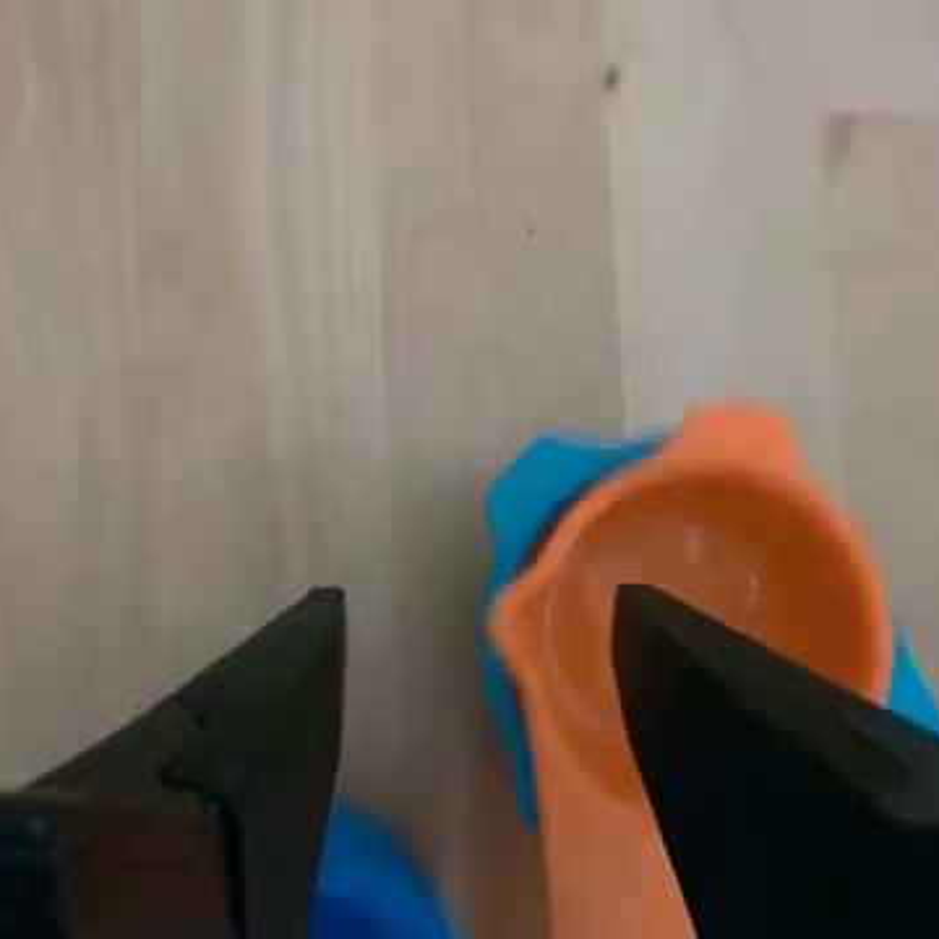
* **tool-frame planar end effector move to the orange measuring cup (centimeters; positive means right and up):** [4.0, 0.2]
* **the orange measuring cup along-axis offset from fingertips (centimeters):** 2.7
